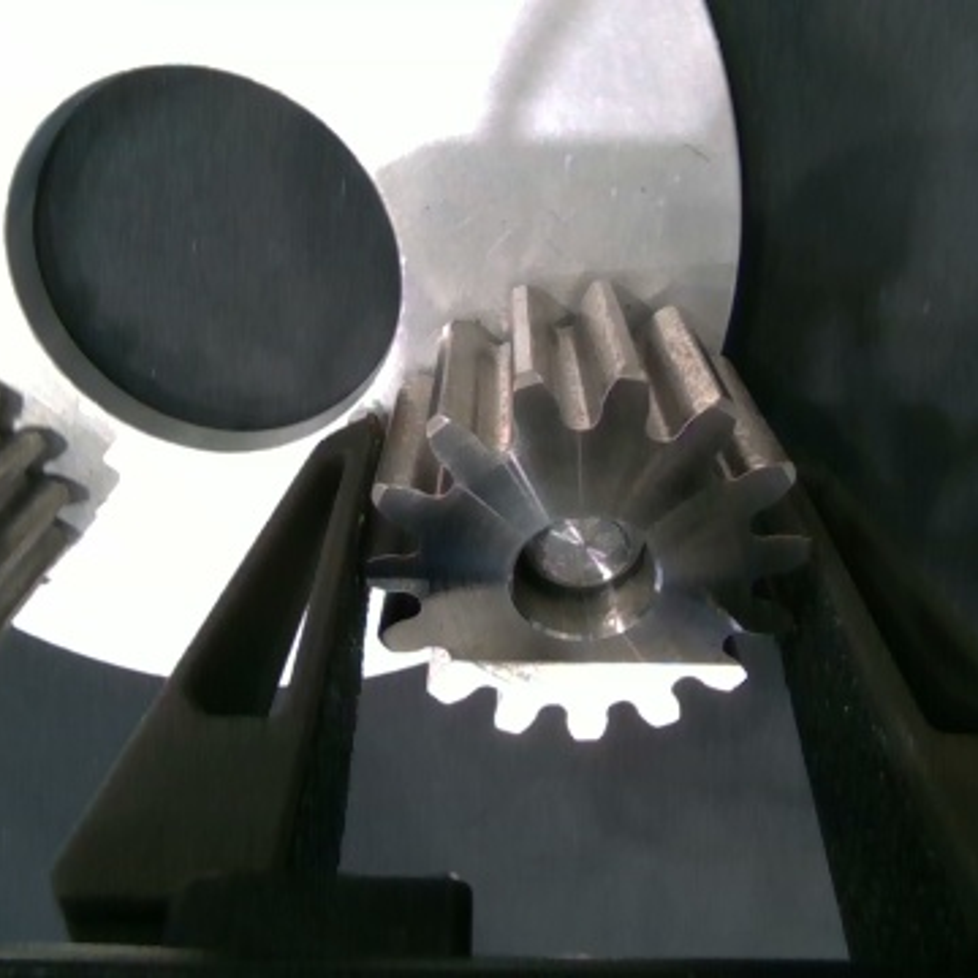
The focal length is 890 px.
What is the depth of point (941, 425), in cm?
14.1
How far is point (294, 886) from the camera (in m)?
0.062
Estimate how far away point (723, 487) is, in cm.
9.4
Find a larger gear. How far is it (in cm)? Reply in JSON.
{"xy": [582, 479], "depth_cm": 9.3}
